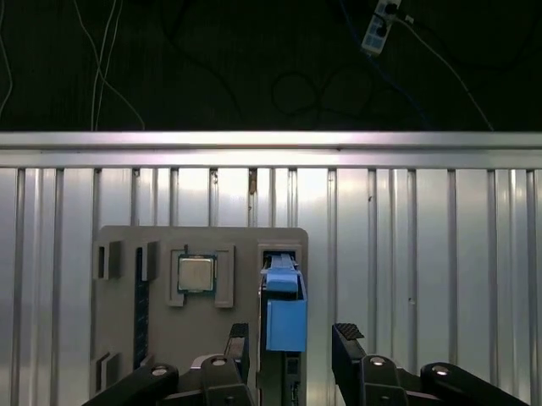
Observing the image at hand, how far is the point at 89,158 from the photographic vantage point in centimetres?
34.3

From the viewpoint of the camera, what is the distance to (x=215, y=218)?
0.340m

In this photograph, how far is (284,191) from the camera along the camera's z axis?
0.339 m

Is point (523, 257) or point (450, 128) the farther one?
point (450, 128)

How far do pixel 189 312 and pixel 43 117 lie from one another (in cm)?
123.6

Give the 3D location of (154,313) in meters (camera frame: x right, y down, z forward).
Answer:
(-0.113, 0.104, 0.328)

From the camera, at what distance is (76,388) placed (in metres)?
0.334

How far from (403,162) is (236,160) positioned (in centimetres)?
16.8

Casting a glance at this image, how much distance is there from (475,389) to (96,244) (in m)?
0.306

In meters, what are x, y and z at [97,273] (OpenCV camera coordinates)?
(-0.158, 0.061, 0.307)

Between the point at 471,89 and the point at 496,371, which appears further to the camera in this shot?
the point at 471,89

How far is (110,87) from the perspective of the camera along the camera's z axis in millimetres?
1207

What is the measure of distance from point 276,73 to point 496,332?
1062 millimetres

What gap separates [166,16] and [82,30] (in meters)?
0.317

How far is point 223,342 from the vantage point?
324mm

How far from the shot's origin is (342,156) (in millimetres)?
339

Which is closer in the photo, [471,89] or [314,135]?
[314,135]

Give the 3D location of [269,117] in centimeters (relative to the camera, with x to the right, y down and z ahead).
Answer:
(0.1, -31.6, 117.9)

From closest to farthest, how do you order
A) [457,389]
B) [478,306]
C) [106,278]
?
[457,389], [106,278], [478,306]

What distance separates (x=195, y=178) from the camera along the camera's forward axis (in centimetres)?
34.1

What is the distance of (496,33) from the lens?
46.04 inches

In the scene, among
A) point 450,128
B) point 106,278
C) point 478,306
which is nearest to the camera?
point 106,278

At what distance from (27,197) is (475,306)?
467 millimetres
